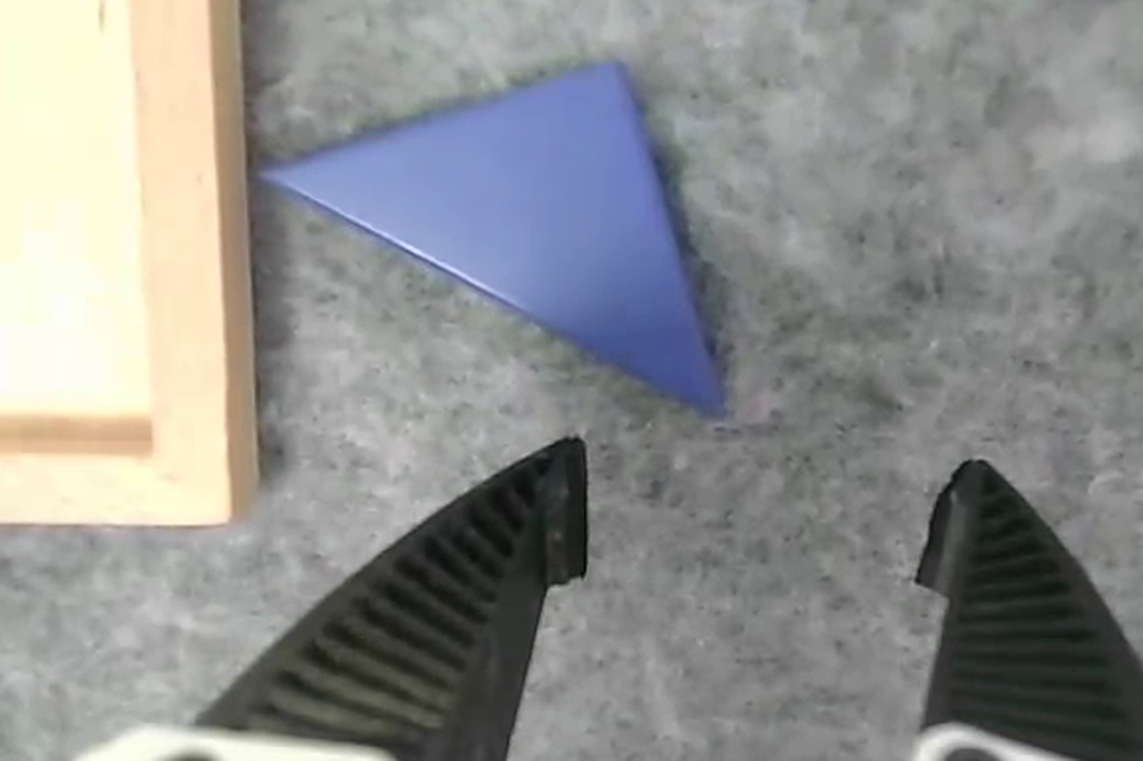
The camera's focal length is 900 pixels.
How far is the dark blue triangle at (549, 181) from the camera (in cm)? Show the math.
True size ≈ 3.4 cm
Edges: (489, 295), (612, 63)
Size in the image = √((612 - 489)² + (295 - 63)²) = 263 px
Depth = focal length · true size / size in the image = 900 · 3.4 / 263 = 11.6 cm
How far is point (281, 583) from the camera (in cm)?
13.4
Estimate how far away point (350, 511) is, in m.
0.132
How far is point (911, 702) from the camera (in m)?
0.140
